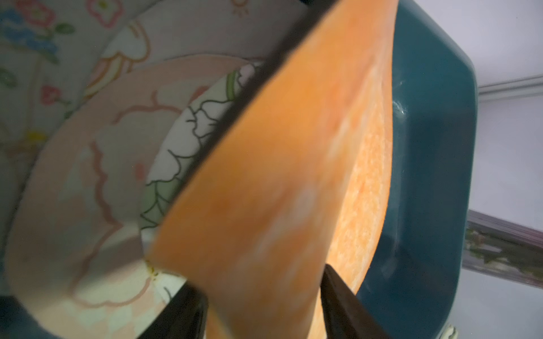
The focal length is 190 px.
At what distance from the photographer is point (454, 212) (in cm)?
21.3

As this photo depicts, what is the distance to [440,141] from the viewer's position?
0.217 metres

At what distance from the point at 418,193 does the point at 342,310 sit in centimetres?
23.3

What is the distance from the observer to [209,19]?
0.245ft

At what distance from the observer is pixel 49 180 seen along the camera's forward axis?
0.065 metres

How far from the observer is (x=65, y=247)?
7.4cm

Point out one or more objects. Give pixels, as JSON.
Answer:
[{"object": "plain orange coaster", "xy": [293, 176]}]

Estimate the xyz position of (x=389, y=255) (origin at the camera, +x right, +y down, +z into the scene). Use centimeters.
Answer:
(15.9, 10.8, 25.0)

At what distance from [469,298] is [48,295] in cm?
74.8

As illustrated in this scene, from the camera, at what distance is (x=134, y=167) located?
8.0 cm

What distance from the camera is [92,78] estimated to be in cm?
6.7

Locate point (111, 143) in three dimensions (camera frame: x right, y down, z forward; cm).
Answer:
(-6.1, -0.9, 7.3)

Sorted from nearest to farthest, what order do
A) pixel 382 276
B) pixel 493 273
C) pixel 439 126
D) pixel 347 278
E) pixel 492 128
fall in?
1. pixel 347 278
2. pixel 439 126
3. pixel 382 276
4. pixel 493 273
5. pixel 492 128

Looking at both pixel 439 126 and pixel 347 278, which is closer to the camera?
pixel 347 278

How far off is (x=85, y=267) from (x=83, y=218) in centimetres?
2.2

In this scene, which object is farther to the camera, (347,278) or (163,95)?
(347,278)

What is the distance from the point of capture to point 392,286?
0.231 meters
